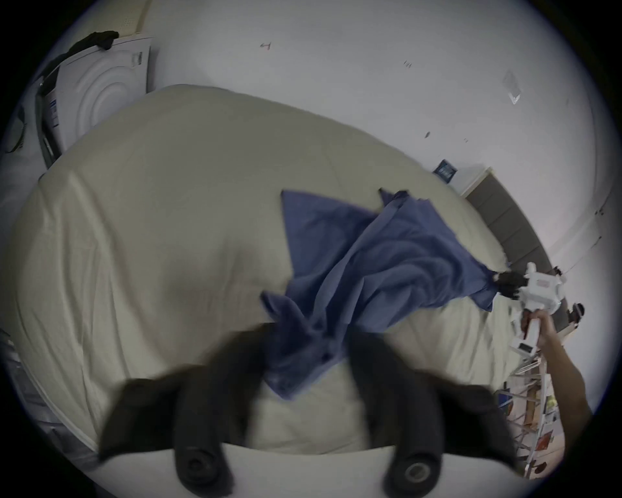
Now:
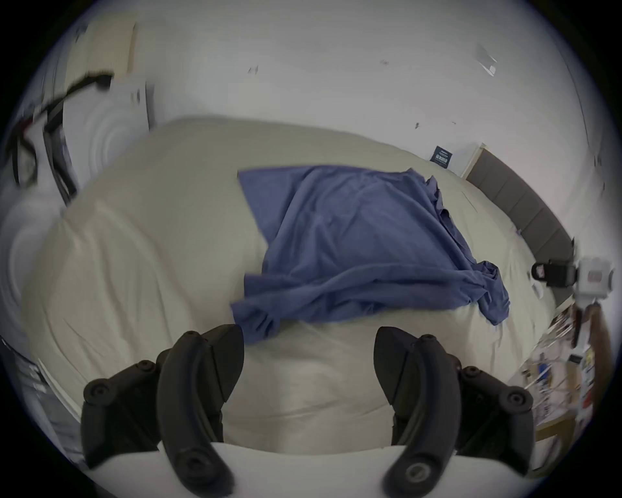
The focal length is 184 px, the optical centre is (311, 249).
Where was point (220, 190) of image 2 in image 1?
[195, 176]
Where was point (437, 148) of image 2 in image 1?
[443, 161]
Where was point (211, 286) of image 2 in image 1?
[164, 301]
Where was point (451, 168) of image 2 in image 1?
[453, 184]
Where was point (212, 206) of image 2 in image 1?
[181, 196]
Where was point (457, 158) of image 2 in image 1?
[461, 176]
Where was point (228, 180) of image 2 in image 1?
[207, 164]
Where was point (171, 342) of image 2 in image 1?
[123, 359]
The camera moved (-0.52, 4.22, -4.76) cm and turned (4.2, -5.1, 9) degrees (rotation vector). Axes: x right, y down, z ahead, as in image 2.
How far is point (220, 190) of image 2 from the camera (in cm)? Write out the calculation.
In image 1: (195, 176)
Lens distortion: too large to triangulate
Depth by eye: about 31.5 cm
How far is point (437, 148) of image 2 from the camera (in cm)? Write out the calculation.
In image 1: (443, 161)
Lens distortion: too large to triangulate
Depth by eye: about 94.1 cm
